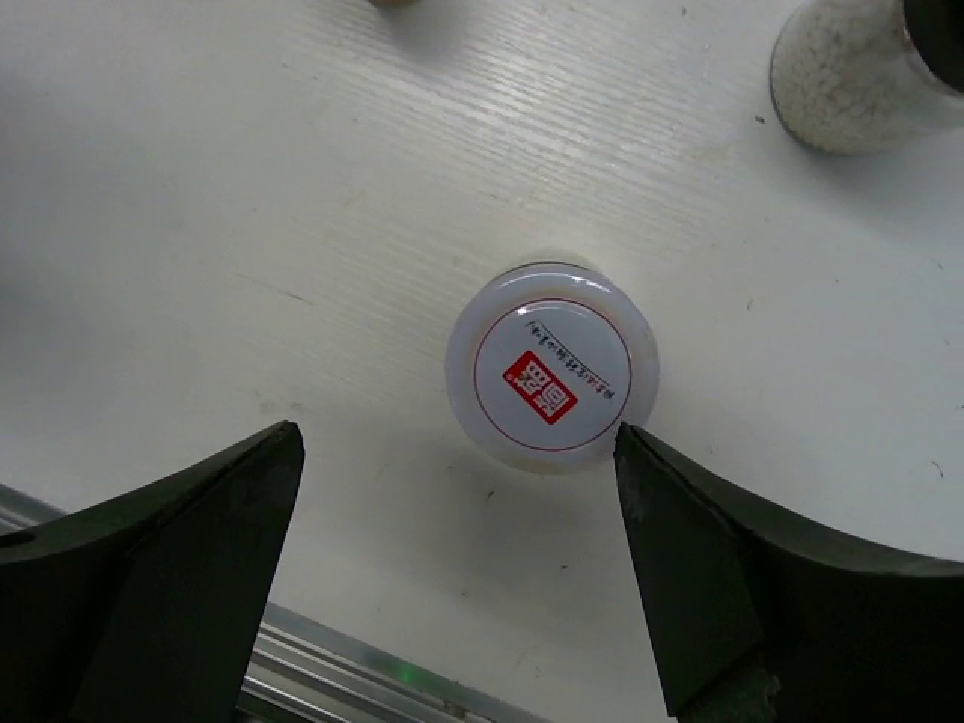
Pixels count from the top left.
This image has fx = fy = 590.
I need to move sideways to line up with the slim jar at (865, 71), and the move is 123 millimeters to the right.
I need to move sideways to line up with the pale round lid at (550, 362), and the move is 25 millimeters to the right.
The slim jar at (865, 71) lies ahead of the gripper tips, along the gripper axis, by 103 millimeters.
